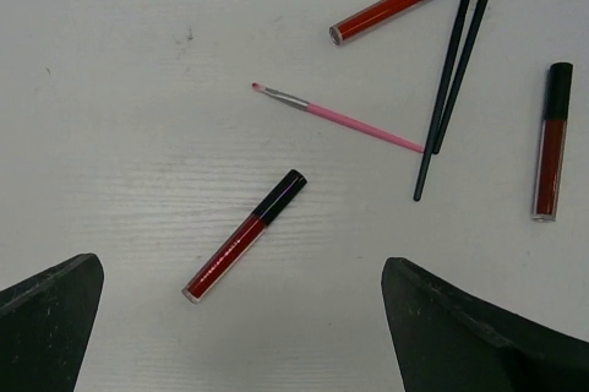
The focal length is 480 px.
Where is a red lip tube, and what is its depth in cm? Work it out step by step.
Pixel: (252, 228)
Endpoints: (188, 299), (301, 174)
Apparent span = √((301 - 188)² + (299 - 174)²) = 169 px
Actual span ≈ 10.3 cm
Depth = focal length · actual span / apparent span = 480 · 10.3 / 169 = 29.3 cm
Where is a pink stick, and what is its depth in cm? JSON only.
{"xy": [317, 110], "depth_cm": 30.9}
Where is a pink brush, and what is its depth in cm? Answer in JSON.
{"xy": [284, 98], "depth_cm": 31.0}
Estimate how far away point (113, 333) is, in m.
0.299
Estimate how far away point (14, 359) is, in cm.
9.8
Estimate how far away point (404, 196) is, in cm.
30.7
